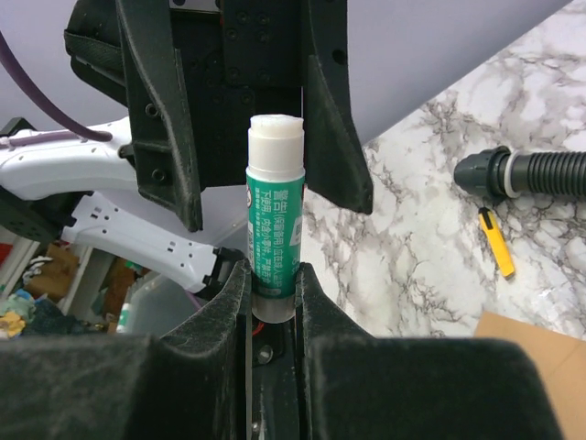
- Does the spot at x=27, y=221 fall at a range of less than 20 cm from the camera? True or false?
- False.
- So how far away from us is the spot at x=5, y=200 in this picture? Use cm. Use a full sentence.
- The spot at x=5, y=200 lies at roughly 38.1 cm from the camera.
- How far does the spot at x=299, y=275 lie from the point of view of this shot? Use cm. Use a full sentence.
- Measured from the camera, the spot at x=299, y=275 is 12.6 cm away.
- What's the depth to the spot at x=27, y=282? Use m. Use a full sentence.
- Along the camera's viewing axis, the spot at x=27, y=282 is 1.908 m out.
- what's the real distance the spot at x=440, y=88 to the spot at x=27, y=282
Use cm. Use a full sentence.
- The real-world distance between the spot at x=440, y=88 and the spot at x=27, y=282 is approximately 219.4 cm.
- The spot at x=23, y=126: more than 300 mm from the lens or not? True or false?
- True.
